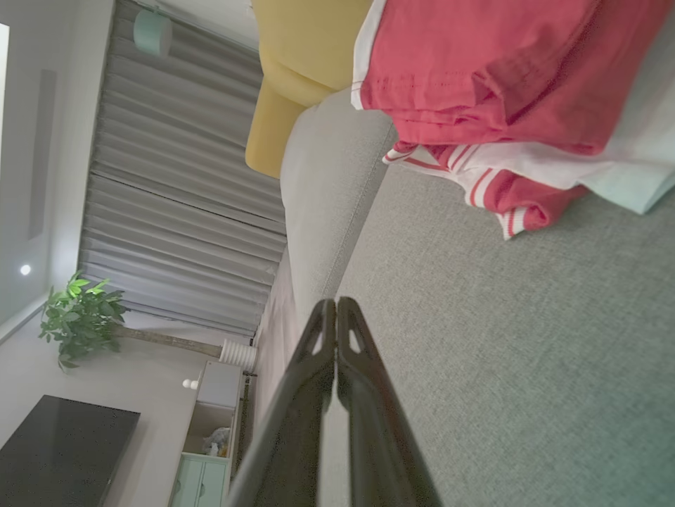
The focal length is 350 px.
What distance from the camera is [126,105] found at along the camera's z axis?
3243 millimetres

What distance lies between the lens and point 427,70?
192mm

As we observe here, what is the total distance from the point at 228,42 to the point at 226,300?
2570 millimetres

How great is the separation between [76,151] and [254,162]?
1.79 m

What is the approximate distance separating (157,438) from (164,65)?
10.480 ft

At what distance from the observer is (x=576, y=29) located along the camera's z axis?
12.2 centimetres

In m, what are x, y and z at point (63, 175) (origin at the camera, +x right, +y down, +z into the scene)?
(-2.617, -0.745, 3.286)

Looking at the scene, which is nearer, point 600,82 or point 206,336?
point 600,82

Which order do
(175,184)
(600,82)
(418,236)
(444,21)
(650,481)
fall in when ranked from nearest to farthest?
(650,481) < (600,82) < (444,21) < (418,236) < (175,184)

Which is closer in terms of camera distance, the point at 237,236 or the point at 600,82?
the point at 600,82

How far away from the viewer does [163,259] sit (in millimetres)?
3744

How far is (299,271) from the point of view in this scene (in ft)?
2.66

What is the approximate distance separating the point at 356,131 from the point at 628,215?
593 mm

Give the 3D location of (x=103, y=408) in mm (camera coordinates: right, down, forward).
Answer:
(-1822, 1204, 2551)

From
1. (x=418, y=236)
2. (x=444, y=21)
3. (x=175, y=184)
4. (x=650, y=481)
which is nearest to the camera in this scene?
(x=650, y=481)

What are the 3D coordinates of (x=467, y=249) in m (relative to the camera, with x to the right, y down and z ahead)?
(0.075, -0.002, 0.203)

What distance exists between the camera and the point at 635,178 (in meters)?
0.12

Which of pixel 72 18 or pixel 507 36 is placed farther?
pixel 72 18

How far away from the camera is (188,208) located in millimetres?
3616

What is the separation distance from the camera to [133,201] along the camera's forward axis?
3510 mm

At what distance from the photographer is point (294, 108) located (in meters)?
2.63

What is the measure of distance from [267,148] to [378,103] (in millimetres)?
2778

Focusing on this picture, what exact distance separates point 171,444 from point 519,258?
10.356ft
